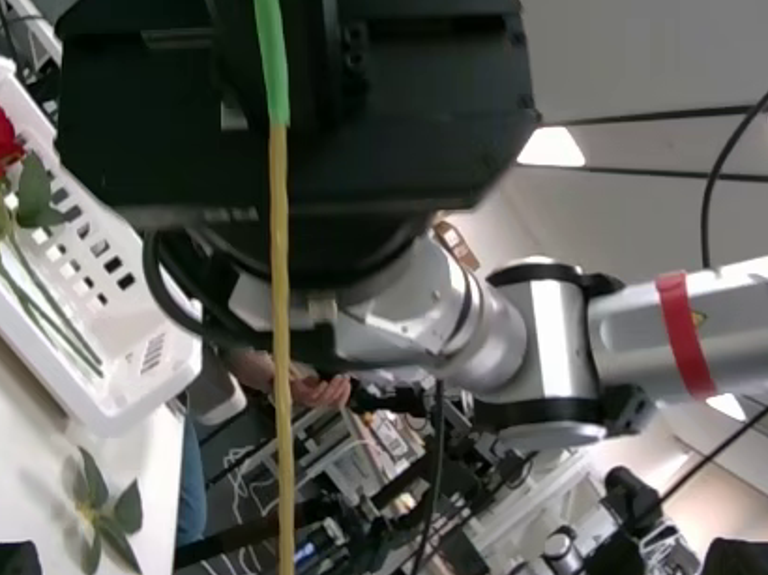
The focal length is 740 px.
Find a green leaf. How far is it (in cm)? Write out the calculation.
Position in the image: (128, 512)
Endpoints: (127, 489), (127, 532)
Span in the image = 532 - 489 = 43 px
Real span: about 3.4 cm
Distance from the camera = focal length * real span / span in the image = 740 * 3.4 / 43 = 58.5 cm
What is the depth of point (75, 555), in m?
0.519
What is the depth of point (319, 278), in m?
0.234
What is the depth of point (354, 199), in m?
0.173
